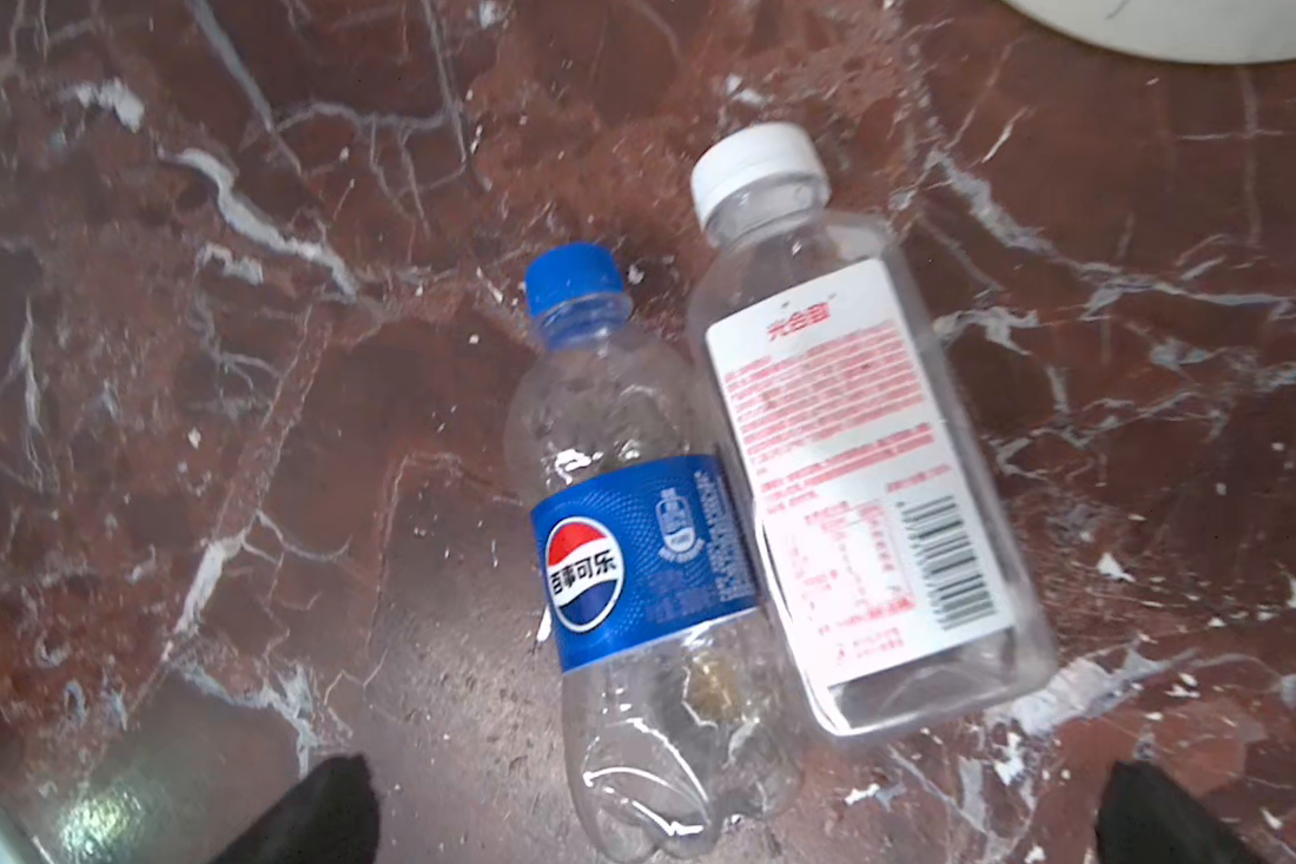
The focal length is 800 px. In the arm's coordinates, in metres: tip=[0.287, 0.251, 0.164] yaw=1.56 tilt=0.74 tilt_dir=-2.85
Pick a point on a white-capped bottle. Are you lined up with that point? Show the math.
White-capped bottle: pixel (877, 520)
Where the gripper would land, going straight down: (830, 667)
Gap right in the picture ≈ 0.014 m
Gap up in the picture ≈ 0.032 m
Picture right, in the arm's axes = (cos(yaw), sin(yaw)) = (cos(1.56), sin(1.56)) = (0.011, 1.000)
Picture up, in the arm's axes = (-sin(yaw), cos(yaw)) = (-1.000, 0.011)
Move = gap right × picture right + gap up × picture up = 0.014 × (0.011, 1.000) + 0.032 × (-1.000, 0.011) = (-0.032, 0.014) m
Target = tip + move = (0.287, 0.251) + (-0.032, 0.014) = (0.255, 0.265) m
Distance to move = √((-0.032)² + 0.014²) = 0.035 m
Lined up (within 0.02 m)? 0.035 ≥ 0.02, so no
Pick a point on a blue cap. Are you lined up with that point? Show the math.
Blue cap: pixel (579, 269)
Where the gripper would land, going straight down: (830, 667)
Gap right in the picture ≈ -0.072 m
Gap up in the picture ≈ 0.103 m
Picture right, in the arm's axes = (cos(yaw), sin(yaw)) = (cos(1.56), sin(1.56)) = (0.011, 1.000)
Picture up, in the arm's axes = (-sin(yaw), cos(yaw)) = (-1.000, 0.011)
Move = gap right × picture right + gap up × picture up = -0.072 × (0.011, 1.000) + 0.103 × (-1.000, 0.011) = (-0.104, -0.071) m
Target = tip + move = (0.287, 0.251) + (-0.104, -0.071) = (0.183, 0.180) m
Distance to move = √((-0.104)² + (-0.071)²) = 0.126 m
Lined up (within 0.02 m)? 0.126 ≥ 0.02, so no
